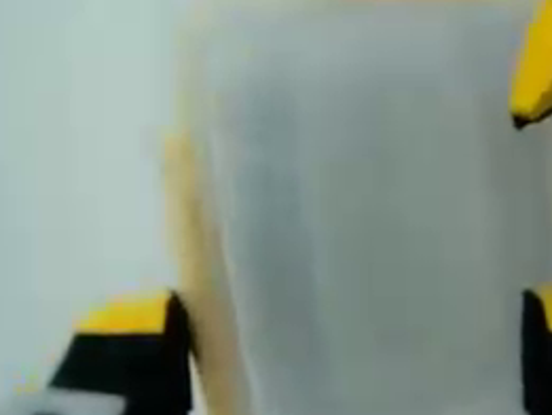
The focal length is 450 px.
Operator: How far off is the surface at column 451, row 363 from whoever took this picture? Tell me briefly.
Robot: 20.7 cm from the camera.
Operator: What's the camera's distance to the surface at column 37, row 274? Tell me briefly.
Robot: About 19.2 cm from the camera.
Operator: If you measured straight from the surface at column 136, row 94 to the surface at column 89, row 121 with a ruler, what would you get? Tell me briefly.
Robot: 2.6 cm
